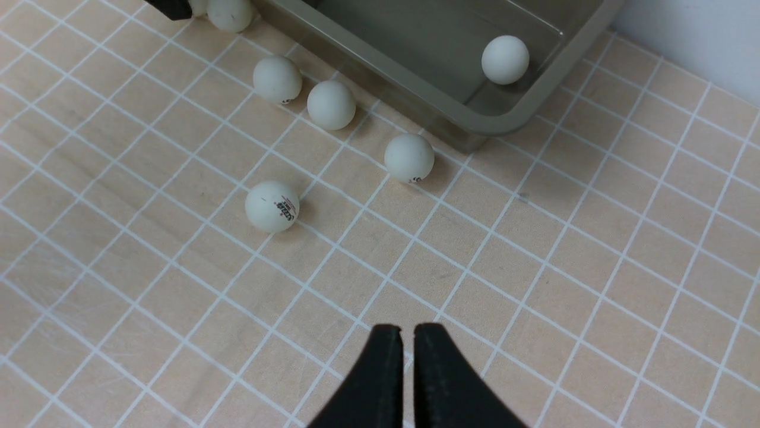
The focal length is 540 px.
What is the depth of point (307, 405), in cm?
37.2
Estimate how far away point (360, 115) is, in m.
0.467
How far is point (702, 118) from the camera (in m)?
0.478
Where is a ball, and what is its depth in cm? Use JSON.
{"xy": [273, 205], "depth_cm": 39.0}
